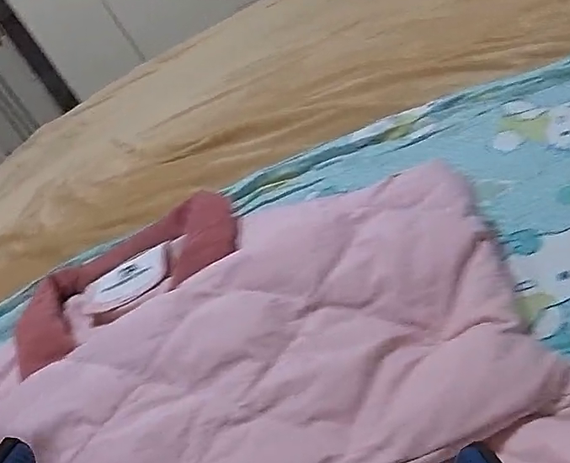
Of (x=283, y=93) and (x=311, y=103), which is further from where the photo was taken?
(x=283, y=93)

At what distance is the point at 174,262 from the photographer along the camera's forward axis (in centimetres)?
43.8

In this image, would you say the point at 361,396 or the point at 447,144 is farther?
the point at 447,144

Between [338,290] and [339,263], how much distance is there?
0.018 m

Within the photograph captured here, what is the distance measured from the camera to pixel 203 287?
0.321 m

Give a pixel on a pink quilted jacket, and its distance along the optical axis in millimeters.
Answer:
(266, 423), 229 millimeters

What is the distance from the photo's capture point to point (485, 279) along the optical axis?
9.80 inches

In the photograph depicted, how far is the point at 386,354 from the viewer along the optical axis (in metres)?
0.241

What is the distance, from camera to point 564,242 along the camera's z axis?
0.963 feet

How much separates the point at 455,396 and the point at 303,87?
0.571 metres

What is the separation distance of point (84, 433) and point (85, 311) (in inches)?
8.11

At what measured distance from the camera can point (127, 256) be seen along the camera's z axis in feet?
1.601

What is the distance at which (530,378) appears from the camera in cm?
20.0

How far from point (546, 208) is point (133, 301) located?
0.331 m

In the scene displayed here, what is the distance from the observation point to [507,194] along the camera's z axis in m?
0.352

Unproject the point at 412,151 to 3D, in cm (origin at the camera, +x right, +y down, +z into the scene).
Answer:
(11.3, -7.2, 44.8)

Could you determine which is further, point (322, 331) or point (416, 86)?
point (416, 86)

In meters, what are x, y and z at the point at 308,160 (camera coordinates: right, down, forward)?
(0.023, -0.070, 0.505)
